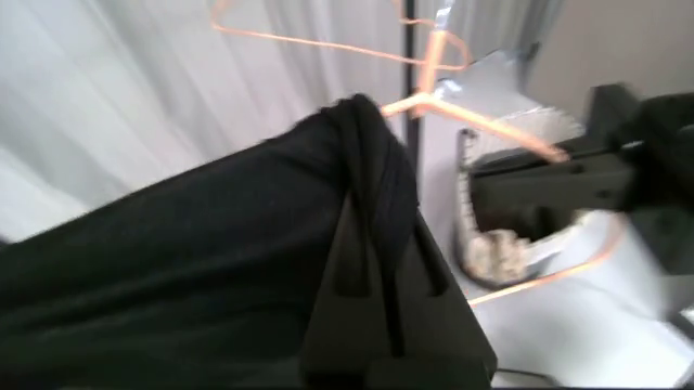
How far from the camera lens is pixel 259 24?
118.6 centimetres

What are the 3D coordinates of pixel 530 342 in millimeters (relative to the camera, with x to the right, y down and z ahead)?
(573, 450, 1085)

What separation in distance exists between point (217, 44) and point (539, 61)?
137.2cm

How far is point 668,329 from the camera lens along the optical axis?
1.056 m

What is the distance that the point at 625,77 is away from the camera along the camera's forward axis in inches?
53.04

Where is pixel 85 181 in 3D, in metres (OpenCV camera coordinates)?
(-0.875, -0.052, 1.184)

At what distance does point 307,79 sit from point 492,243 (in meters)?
0.954

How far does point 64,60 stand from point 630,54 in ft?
6.061

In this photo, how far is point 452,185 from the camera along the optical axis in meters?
1.470

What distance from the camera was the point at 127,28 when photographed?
965 millimetres

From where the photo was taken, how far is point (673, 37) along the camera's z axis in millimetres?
1183

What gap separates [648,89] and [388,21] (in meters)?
1.003

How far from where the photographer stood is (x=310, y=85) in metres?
1.426

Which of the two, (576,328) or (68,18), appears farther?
(576,328)

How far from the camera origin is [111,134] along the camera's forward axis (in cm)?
115.0

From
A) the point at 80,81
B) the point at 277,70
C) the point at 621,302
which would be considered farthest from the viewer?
the point at 277,70

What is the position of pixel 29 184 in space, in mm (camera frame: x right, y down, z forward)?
(-973, -38, 1085)

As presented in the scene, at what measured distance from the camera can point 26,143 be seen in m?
1.002

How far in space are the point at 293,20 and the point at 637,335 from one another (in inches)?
58.22

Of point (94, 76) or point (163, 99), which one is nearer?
point (94, 76)

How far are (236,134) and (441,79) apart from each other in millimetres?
1062

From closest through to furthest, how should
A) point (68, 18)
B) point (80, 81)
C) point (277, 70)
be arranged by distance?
point (68, 18) → point (80, 81) → point (277, 70)
